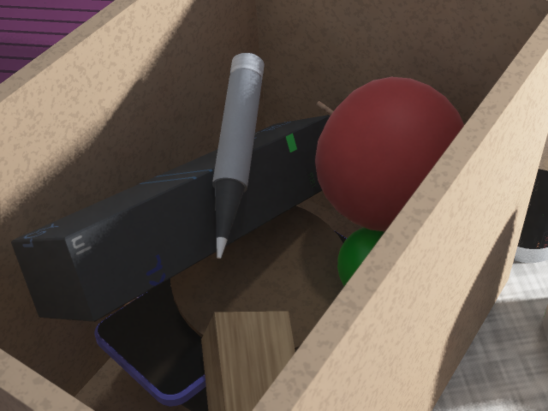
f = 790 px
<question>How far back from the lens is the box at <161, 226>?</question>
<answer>The distance from the camera to the box at <161, 226> is 36.5 cm.</answer>
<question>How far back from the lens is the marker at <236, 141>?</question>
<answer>The distance from the camera to the marker at <236, 141> is 38.9 cm.</answer>
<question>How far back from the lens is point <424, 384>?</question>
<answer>The distance from the camera to point <424, 384> is 42.0 cm.</answer>
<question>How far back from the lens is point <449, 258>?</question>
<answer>The distance from the camera to point <449, 258> is 34.9 cm.</answer>
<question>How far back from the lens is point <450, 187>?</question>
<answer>The distance from the camera to point <450, 187> is 30.1 cm.</answer>
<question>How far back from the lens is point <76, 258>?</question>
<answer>The distance from the camera to point <76, 258> is 33.1 cm.</answer>
